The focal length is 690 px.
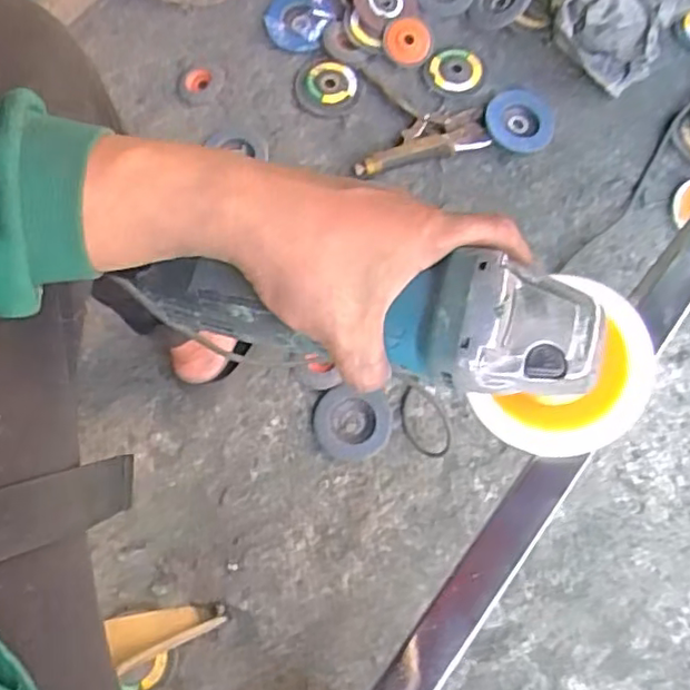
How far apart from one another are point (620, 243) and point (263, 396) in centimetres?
50.3

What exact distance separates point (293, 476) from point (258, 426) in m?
0.074

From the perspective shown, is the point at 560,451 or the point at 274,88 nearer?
the point at 560,451

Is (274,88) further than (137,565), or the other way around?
(274,88)

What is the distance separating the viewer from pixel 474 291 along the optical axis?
31.3 centimetres

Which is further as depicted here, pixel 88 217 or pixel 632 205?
pixel 632 205

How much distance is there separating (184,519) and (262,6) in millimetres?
745

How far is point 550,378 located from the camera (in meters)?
0.320

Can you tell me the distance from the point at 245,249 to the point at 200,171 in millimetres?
37

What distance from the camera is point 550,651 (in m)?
0.758

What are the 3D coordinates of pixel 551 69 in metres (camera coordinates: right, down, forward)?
(0.297, -0.396, 0.968)

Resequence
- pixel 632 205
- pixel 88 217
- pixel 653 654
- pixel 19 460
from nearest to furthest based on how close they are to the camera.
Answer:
1. pixel 88 217
2. pixel 19 460
3. pixel 653 654
4. pixel 632 205

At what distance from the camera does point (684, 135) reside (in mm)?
924

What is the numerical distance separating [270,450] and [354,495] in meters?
0.114

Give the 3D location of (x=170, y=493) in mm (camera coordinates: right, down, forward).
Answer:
(-206, 176, 830)

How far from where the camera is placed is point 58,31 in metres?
0.373

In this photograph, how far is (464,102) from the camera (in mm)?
951

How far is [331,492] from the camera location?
0.821 meters

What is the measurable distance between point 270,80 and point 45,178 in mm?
781

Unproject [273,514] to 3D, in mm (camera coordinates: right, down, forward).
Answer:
(-83, 198, 814)

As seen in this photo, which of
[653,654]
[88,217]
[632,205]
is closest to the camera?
[88,217]

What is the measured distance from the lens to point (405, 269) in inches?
12.56

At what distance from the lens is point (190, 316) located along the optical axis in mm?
377
